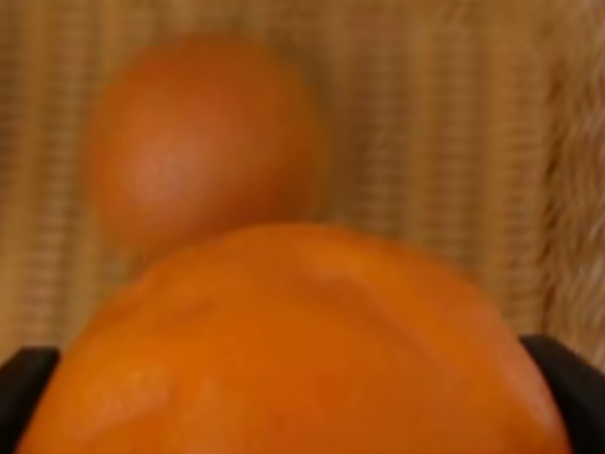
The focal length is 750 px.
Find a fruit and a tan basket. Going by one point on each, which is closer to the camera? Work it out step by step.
Fruit: at (206, 144), depth ≈ 18.9 cm
Tan basket: at (474, 26), depth ≈ 24.9 cm
Comparison: 18.9 < 24.9
Closer: fruit
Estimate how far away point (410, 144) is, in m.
0.246
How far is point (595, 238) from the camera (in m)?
0.223
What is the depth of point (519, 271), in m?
0.239
